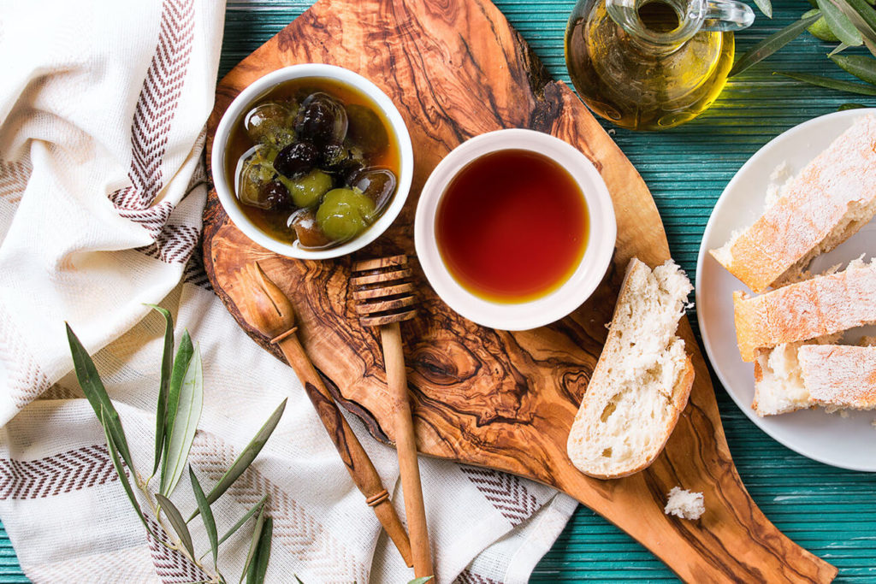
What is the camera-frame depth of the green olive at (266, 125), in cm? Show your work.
Edges: (244, 125), (293, 125)
Real size parallel to the image plane ≈ 2.3 cm
Apparent size = 293 − 244 = 49 px
Focal length ≈ 1320 px
Depth = focal length × real size ÷ apparent size = 1320 × 2.3 ÷ 49 = 62.0 cm
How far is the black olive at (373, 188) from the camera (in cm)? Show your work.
Edges: (359, 172), (388, 203)
Real size parallel to the image plane ≈ 2.1 cm
Apparent size = √((388 − 359)² + (203 − 172)²) = 42 px
Depth = focal length × real size ÷ apparent size = 1320 × 2.1 ÷ 42 = 66.0 cm
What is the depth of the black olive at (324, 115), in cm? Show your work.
Edges: (294, 120), (348, 120)
Real size parallel to the image plane ≈ 2.5 cm
Apparent size = 348 − 294 = 54 px
Depth = focal length × real size ÷ apparent size = 1320 × 2.5 ÷ 54 = 61.1 cm
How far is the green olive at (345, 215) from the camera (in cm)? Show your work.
Edges: (315, 215), (374, 215)
Real size parallel to the image plane ≈ 2.8 cm
Apparent size = 374 − 315 = 59 px
Depth = focal length × real size ÷ apparent size = 1320 × 2.8 ÷ 59 = 62.6 cm
